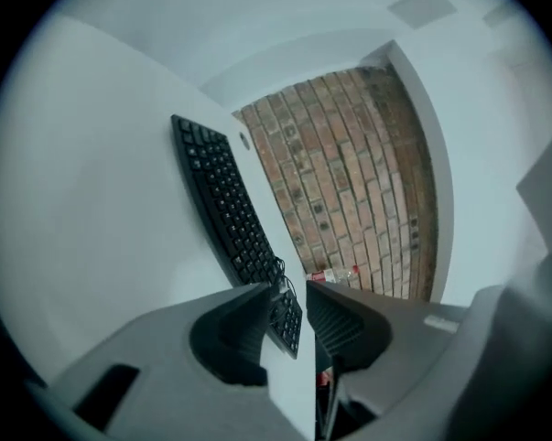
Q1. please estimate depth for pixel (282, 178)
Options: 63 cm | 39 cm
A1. 63 cm

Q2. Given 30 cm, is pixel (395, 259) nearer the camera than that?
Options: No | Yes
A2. No

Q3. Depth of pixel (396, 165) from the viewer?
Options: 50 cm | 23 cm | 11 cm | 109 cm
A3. 50 cm

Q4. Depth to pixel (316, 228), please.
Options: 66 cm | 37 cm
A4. 66 cm

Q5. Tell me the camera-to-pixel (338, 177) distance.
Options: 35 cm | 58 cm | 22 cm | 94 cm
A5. 58 cm

